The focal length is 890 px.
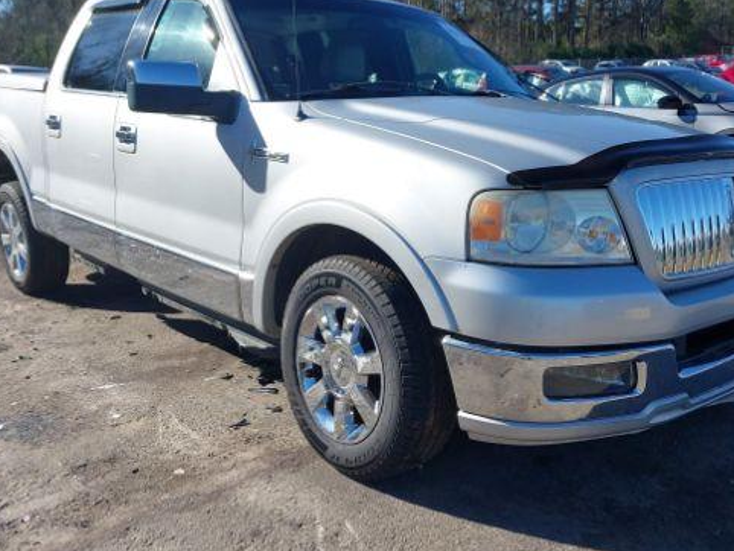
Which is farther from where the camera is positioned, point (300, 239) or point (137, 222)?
point (137, 222)

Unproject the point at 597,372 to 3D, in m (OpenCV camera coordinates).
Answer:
(0.76, 0.32, 2.91)

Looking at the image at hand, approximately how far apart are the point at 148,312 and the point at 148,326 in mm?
344

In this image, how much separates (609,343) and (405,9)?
8.91ft

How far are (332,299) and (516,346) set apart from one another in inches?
33.3

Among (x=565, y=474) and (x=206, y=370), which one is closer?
(x=565, y=474)

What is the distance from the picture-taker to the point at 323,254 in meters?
3.73

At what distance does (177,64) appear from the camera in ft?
12.4

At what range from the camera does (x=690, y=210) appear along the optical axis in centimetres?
318

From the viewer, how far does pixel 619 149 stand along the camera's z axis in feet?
10.1

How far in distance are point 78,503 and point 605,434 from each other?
199 centimetres

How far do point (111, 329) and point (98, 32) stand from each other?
1.83m

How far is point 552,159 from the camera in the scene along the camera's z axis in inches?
117

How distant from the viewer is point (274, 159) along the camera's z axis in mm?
3656

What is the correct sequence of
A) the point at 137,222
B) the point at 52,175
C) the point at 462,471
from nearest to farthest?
the point at 462,471
the point at 137,222
the point at 52,175

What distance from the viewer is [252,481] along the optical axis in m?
3.57

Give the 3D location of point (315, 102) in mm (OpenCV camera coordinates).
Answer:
(-220, -747, 3824)

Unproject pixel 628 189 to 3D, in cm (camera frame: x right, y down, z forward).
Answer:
(89, -29, 299)

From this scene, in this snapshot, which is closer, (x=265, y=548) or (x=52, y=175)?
(x=265, y=548)

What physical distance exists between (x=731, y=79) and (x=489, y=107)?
2194cm

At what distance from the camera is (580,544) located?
308 centimetres

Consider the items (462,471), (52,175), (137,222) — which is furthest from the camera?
(52,175)

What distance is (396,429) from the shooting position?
10.4 feet
